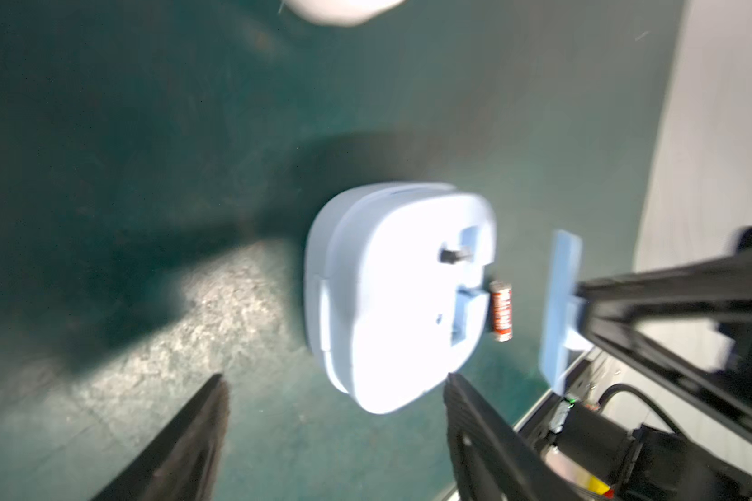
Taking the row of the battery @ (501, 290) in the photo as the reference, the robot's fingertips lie below it.
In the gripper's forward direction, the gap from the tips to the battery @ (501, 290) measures 123 mm.
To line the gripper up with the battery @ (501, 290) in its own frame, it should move 126 mm to the right and 59 mm down.
